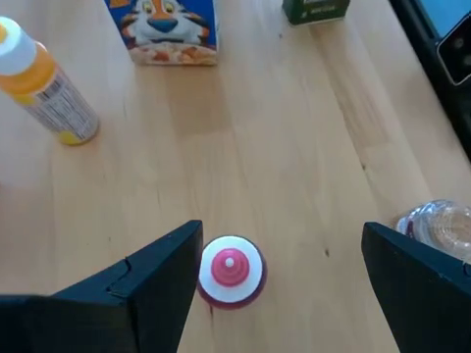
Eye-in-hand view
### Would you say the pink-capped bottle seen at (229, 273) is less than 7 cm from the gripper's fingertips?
yes

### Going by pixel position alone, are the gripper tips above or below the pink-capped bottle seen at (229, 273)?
above

